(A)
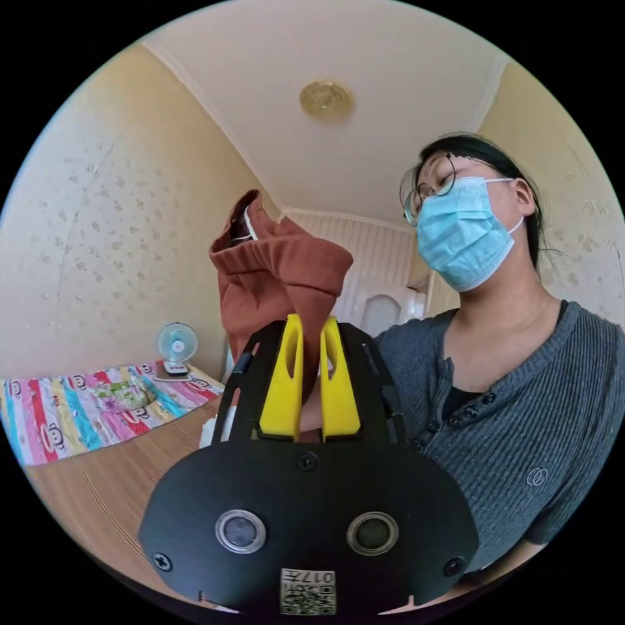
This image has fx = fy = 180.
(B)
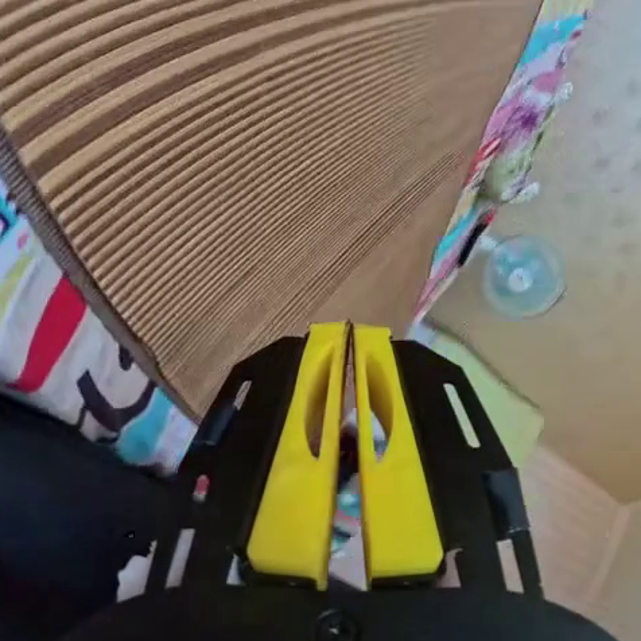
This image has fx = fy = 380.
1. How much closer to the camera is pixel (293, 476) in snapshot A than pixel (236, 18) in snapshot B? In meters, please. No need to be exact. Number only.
0.11
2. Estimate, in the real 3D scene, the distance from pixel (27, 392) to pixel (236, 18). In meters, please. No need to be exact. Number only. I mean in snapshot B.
0.21
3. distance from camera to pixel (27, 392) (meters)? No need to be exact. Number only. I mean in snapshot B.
0.15
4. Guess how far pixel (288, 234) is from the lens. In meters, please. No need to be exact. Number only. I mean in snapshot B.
0.32
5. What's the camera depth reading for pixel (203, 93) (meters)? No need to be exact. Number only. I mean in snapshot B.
0.17
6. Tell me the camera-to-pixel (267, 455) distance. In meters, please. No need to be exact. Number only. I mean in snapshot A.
0.05
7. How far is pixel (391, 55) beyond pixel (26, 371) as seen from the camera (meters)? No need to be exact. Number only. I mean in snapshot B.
0.13
